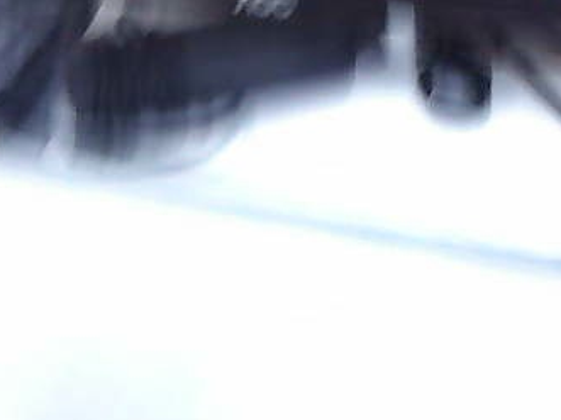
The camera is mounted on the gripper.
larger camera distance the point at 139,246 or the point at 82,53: the point at 82,53
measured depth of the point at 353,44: 38.9 cm
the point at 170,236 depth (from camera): 34.9 cm
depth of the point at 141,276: 33.4 cm
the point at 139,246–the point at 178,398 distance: 8.3 cm
